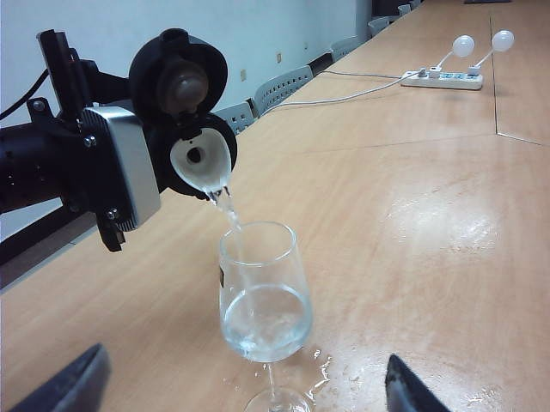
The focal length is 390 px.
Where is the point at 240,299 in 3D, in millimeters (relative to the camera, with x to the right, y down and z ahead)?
(-30, 71, 292)

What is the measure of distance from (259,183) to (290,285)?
60.3 cm

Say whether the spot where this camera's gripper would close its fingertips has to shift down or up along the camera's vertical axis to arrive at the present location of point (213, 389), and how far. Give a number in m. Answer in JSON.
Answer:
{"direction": "down", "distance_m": 0.170}

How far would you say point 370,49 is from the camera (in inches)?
87.86

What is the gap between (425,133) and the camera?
3.523ft

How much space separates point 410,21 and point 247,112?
8.280 ft

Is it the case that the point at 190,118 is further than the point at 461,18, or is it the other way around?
the point at 461,18

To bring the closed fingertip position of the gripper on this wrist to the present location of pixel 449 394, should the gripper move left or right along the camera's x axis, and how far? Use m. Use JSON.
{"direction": "right", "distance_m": 0.189}

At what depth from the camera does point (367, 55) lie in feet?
6.842

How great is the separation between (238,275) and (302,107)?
1157 mm

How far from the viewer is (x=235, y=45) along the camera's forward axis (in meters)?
3.619

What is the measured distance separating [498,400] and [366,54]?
1998mm

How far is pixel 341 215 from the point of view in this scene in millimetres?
744

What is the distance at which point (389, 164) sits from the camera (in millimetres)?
922

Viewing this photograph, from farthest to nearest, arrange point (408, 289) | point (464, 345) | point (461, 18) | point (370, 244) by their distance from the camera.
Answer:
1. point (461, 18)
2. point (370, 244)
3. point (408, 289)
4. point (464, 345)

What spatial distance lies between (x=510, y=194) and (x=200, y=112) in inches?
28.06

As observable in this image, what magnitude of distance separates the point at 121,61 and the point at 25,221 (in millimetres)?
1141

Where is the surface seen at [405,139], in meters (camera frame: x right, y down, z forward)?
(0.335, -0.175, 1.048)

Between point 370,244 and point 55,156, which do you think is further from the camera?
point 370,244

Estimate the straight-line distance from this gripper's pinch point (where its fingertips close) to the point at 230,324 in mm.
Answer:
218

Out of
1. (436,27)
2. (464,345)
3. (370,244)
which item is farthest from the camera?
(436,27)

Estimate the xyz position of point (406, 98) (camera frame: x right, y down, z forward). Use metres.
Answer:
(0.439, -0.371, 1.365)

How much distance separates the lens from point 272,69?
433.1 cm

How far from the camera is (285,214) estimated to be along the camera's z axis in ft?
2.503

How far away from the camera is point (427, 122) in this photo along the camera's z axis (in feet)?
3.764

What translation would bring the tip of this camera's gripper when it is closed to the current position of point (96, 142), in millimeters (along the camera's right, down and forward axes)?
(-97, -73, 131)
